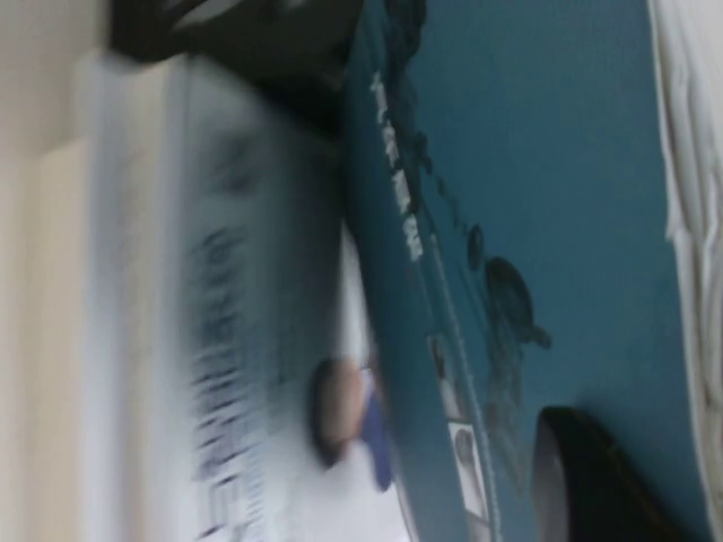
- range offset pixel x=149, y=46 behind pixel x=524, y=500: 13.3 cm
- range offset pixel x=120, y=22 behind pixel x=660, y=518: 19.9 cm
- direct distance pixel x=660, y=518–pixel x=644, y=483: 0.9 cm
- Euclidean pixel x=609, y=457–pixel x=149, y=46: 24.0 cm
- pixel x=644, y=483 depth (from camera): 8.4 cm
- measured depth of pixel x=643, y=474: 8.9 cm
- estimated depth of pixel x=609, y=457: 8.9 cm
